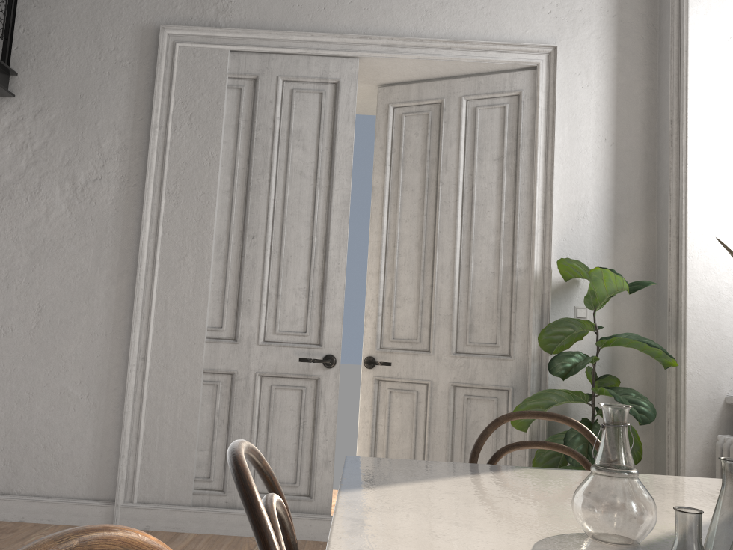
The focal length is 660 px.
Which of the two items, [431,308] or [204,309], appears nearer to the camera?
[204,309]

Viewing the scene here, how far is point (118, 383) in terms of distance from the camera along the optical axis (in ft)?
12.4

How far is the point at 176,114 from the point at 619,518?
140 inches

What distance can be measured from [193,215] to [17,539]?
193cm

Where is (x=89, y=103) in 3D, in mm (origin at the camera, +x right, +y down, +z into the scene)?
(-1663, -1027, 3971)

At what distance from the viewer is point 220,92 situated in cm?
398

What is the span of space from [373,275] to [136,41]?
2.04 metres

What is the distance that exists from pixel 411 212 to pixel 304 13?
1.38 meters

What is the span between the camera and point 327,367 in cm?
380

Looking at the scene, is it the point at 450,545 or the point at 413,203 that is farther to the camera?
the point at 413,203

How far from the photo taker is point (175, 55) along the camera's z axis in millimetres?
3988

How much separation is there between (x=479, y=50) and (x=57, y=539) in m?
3.94

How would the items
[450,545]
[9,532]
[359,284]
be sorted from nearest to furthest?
1. [450,545]
2. [9,532]
3. [359,284]

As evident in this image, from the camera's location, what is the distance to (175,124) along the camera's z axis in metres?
3.96

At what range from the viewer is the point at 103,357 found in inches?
150

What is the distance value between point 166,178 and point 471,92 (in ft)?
6.36

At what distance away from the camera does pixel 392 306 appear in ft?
13.7

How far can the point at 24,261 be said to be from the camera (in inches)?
152

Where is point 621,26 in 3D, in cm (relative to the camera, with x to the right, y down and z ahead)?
(154, -150, 402)

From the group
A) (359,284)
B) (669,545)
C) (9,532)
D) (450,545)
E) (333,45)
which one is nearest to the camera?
(450,545)

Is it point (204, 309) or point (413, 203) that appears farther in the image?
point (413, 203)

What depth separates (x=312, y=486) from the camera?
3.75 meters

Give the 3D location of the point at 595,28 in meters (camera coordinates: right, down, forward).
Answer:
(1.38, -1.49, 4.02)
